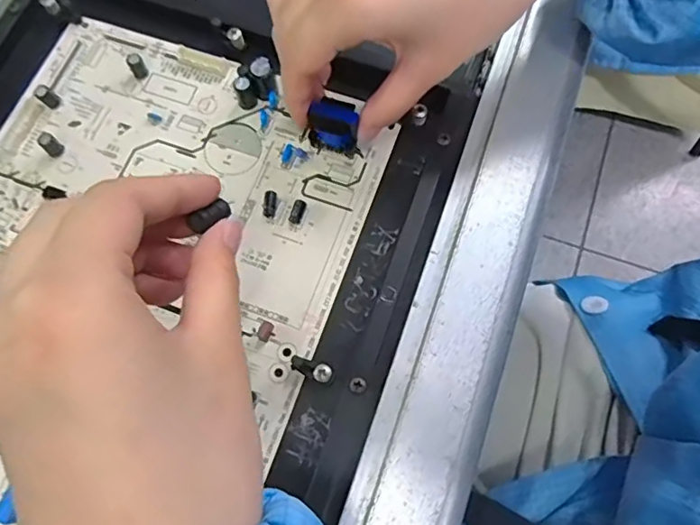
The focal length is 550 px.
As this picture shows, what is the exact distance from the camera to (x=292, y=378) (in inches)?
9.93

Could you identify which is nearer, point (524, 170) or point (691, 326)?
point (524, 170)

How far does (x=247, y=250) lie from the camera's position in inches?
10.66

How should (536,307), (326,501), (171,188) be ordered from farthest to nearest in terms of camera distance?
(536,307)
(326,501)
(171,188)

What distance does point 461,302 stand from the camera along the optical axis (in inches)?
9.91

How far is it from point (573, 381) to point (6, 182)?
1.256 feet

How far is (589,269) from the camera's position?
100.2 centimetres

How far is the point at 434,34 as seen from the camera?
0.730ft

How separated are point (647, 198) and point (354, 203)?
97.3 centimetres

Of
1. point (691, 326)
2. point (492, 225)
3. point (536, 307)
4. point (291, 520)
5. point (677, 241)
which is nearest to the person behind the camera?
point (291, 520)

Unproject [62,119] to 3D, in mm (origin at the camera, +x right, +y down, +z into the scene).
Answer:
(-152, -76, 293)

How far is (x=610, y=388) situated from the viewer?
15.16 inches

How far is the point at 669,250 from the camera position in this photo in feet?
3.369

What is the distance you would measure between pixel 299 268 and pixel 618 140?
998 mm

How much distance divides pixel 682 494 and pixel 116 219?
0.254 m

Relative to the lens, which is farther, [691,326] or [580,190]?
[580,190]

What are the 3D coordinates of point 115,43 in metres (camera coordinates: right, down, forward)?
(-0.130, -0.122, 0.308)

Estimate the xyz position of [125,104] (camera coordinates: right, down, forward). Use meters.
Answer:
(-0.120, -0.085, 0.297)

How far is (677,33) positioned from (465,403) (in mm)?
185

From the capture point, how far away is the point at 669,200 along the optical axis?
3.467 feet

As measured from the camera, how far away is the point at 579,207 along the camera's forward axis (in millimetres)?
1047

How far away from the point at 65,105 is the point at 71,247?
8.16 inches

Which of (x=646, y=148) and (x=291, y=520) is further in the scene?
(x=646, y=148)
